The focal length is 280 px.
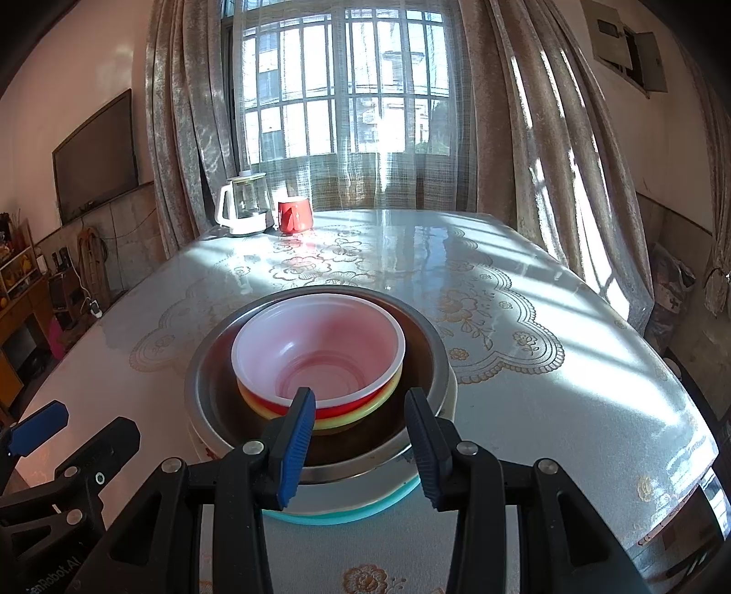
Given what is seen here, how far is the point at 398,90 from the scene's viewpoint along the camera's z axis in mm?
886

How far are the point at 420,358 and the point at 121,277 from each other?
6.429ft

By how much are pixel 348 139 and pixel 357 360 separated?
1.12 meters

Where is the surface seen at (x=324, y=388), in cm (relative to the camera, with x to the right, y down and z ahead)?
(-2.7, 5.4, 21.5)

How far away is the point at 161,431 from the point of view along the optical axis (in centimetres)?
20.3

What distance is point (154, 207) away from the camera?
112.2 cm

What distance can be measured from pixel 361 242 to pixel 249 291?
275 mm

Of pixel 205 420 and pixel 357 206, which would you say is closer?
pixel 205 420

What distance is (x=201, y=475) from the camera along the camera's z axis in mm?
64

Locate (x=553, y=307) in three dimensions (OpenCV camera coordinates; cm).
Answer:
(29.7, -1.9, 35.7)

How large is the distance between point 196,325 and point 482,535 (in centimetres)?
40.5

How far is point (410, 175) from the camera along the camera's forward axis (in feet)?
3.45

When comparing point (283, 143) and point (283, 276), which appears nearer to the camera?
point (283, 276)

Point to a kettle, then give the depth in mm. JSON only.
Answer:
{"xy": [241, 205], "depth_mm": 682}

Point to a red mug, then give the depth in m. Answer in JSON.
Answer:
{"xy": [294, 215], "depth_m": 0.644}

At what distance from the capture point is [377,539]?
0.14 m

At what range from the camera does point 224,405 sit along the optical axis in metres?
0.17

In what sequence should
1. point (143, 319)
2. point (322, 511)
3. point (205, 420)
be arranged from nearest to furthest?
point (322, 511) < point (205, 420) < point (143, 319)

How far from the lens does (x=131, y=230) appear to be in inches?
46.76
